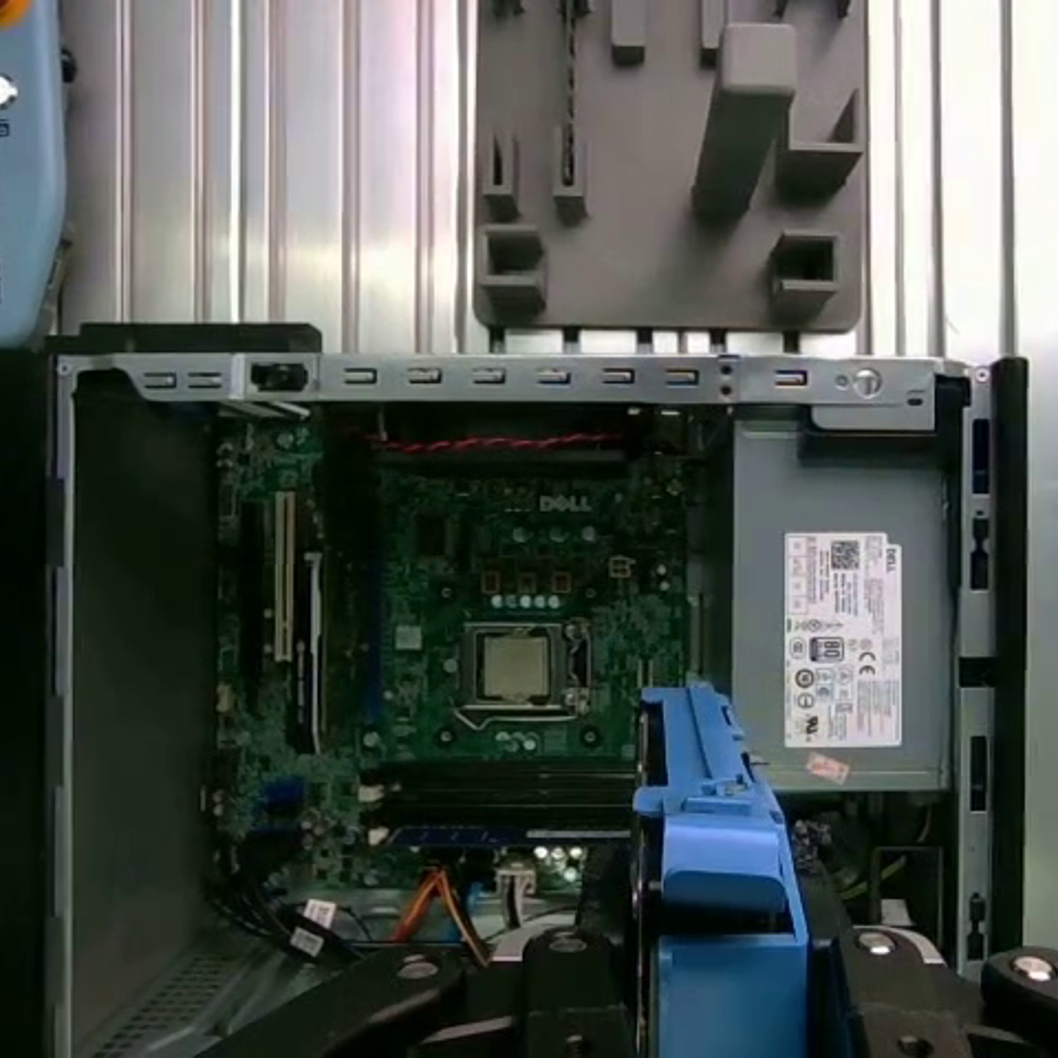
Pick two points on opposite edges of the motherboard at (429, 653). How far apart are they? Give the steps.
Real size ≈ 24.1 cm
Endpoints: (218, 651), (686, 657)
Apparent size = √((686 − 218)² + (657 − 651)²) = 468 px
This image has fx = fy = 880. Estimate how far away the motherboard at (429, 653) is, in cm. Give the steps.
Depth = focal length × real size / apparent size = 880 × 24.1 / 468 = 45.3 cm
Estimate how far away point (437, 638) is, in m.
0.448
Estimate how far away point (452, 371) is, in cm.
29.6
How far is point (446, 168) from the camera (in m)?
0.467
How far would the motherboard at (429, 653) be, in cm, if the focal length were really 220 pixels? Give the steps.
Depth = focal length × real size / apparent size = 220 × 24.1 / 468 = 11.3 cm
